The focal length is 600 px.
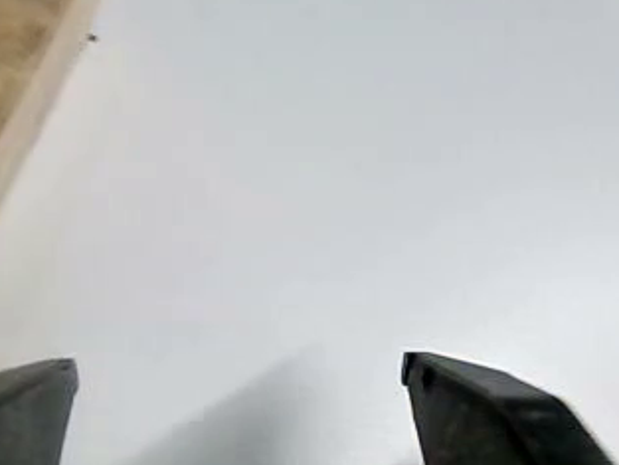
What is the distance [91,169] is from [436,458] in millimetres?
84

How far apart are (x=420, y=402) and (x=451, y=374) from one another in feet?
0.034

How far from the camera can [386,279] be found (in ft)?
0.462

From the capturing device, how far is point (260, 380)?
0.116 meters

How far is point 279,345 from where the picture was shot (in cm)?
12.0

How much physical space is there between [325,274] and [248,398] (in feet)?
0.111

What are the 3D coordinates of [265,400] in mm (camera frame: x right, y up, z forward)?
(-8, -33, 114)

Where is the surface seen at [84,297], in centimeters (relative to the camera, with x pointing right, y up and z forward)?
(-4.2, -1.2, 10.7)

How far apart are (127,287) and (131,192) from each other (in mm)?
21

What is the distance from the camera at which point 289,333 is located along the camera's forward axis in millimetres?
122

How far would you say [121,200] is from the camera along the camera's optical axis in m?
0.119

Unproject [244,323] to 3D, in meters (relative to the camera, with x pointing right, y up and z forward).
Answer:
(-0.013, -0.018, 0.119)

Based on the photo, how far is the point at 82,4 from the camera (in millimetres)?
115

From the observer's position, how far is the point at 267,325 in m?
0.121

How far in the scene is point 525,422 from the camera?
6.8cm

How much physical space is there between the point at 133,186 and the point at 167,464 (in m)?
0.055

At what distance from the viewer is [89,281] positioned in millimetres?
109
